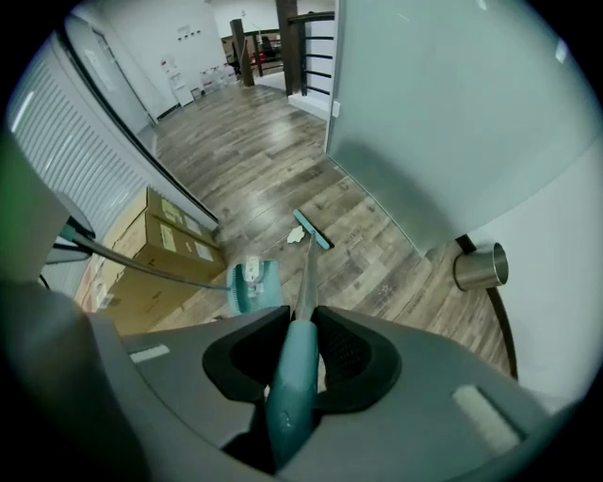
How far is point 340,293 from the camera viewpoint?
63.0 cm

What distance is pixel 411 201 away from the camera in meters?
0.573

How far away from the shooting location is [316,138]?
3.322 ft

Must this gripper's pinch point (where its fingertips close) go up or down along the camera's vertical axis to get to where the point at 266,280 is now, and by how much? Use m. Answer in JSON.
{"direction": "down", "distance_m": 0.149}

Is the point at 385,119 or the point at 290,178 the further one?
the point at 290,178

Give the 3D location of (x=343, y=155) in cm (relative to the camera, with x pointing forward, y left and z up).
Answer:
(80.4, -25.1, 51.7)

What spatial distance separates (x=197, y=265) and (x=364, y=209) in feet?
2.861

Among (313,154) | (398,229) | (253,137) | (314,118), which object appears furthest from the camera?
(314,118)

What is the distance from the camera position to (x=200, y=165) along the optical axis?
96.7 cm

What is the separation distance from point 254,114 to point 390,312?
2.088 m

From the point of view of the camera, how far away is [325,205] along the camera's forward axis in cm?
78.9

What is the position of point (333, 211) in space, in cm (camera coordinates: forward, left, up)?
(77.5, -16.5, 14.8)

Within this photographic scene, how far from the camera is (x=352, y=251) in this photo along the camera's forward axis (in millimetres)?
695

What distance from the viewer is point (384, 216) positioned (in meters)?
0.759

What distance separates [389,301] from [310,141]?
3.965 feet

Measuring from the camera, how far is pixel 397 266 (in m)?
0.661

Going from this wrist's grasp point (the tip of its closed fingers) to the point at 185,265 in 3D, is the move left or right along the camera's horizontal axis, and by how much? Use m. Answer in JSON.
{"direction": "left", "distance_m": 0.429}

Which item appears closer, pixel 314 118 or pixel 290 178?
pixel 290 178

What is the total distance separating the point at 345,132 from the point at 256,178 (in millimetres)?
614

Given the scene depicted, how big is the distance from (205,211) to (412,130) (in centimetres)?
100.7

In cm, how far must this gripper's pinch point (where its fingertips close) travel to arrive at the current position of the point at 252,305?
60.8

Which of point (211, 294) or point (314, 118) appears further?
point (314, 118)

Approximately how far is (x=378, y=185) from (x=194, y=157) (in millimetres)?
1521

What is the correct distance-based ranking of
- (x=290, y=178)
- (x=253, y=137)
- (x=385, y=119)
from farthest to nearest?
1. (x=253, y=137)
2. (x=290, y=178)
3. (x=385, y=119)

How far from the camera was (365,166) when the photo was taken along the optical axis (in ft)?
2.316

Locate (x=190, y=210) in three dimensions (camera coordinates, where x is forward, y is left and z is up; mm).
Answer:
(564, 536, 130)

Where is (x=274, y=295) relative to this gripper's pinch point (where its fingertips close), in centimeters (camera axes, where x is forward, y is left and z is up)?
(52.1, 12.8, -21.5)
